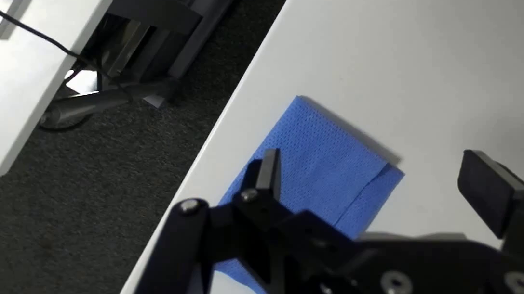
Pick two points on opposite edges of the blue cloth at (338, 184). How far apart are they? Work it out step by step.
Real size ≈ 13.5 cm
Edges: (269, 133), (376, 213)
Size in pixels = √((376 − 269)² + (213 − 133)²) = 134 px
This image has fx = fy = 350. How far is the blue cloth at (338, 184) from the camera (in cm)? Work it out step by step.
Depth = focal length × real size / size in pixels = 350 × 13.5 / 134 = 35.3 cm
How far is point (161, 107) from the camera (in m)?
1.208
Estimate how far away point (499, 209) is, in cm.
13.5
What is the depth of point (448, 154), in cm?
35.7
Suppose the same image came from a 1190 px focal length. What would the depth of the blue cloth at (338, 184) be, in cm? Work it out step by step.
Depth = focal length × real size / size in pixels = 1190 × 13.5 / 134 = 119.9 cm
